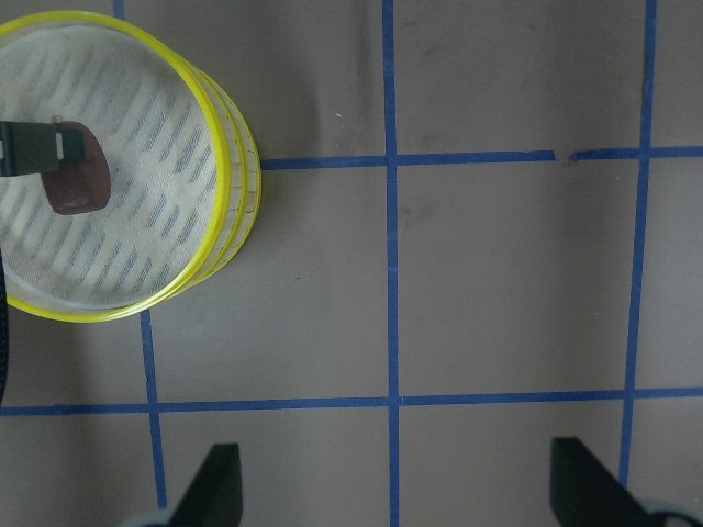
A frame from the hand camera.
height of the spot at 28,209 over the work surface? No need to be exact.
Approximately 3in
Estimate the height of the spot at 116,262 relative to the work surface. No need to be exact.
Approximately 3in
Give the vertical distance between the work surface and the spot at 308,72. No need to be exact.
Approximately 0in
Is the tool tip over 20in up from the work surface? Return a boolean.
False
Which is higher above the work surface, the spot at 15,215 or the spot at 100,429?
The spot at 15,215
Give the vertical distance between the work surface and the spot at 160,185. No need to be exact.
Approximately 3in
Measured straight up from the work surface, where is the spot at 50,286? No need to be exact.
Approximately 4in
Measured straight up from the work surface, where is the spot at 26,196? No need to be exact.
Approximately 3in
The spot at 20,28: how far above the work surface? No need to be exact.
Approximately 5in
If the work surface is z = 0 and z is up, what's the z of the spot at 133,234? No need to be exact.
Approximately 3in
